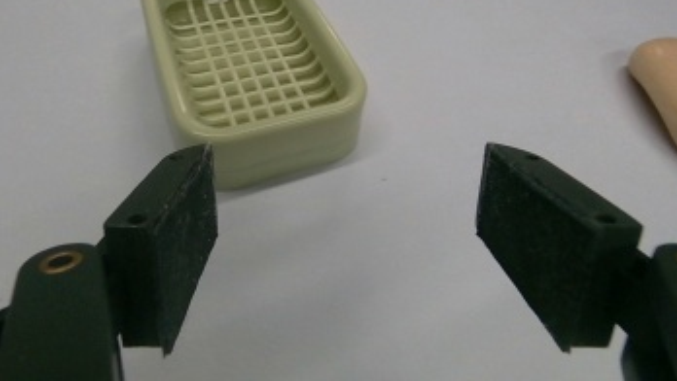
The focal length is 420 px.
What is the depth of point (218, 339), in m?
0.146
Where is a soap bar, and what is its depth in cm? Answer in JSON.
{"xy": [672, 61], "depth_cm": 23.3}
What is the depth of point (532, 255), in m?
0.081
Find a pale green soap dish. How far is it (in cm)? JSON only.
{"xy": [265, 86], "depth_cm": 20.8}
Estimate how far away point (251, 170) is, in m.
0.178
